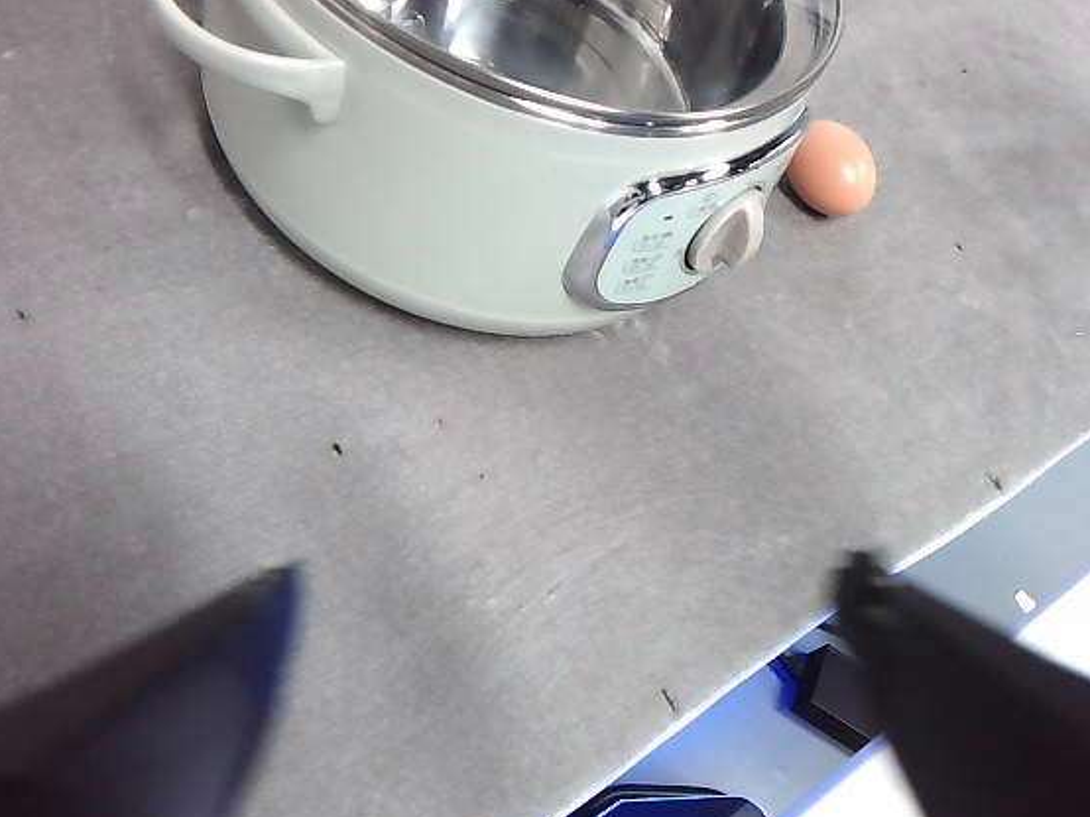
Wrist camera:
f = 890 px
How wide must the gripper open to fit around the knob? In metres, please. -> Around 0.035 m.
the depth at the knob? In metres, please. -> Around 0.347 m.
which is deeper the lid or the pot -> The lid.
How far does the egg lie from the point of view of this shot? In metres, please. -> Around 0.488 m.
